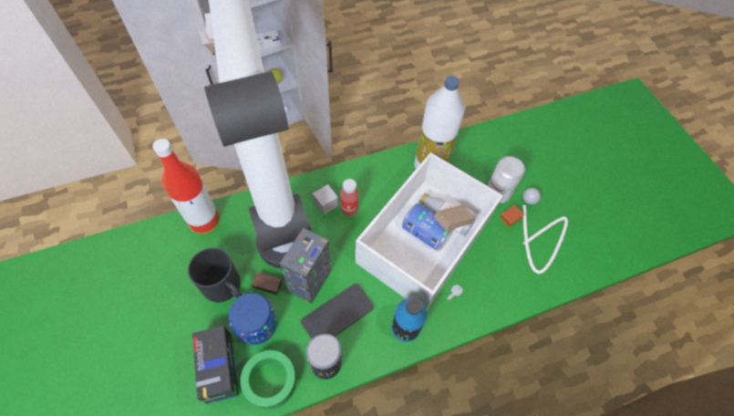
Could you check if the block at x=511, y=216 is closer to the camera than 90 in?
yes
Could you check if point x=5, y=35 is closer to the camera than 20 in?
no
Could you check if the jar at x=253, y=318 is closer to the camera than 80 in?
yes
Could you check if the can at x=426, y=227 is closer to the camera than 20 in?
no
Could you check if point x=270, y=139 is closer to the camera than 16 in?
no
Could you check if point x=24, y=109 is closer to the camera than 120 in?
yes
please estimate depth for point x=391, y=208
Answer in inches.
Roughly 43.0 in from the viewpoint.
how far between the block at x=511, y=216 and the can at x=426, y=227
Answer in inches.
Straight line: 9.5 in.
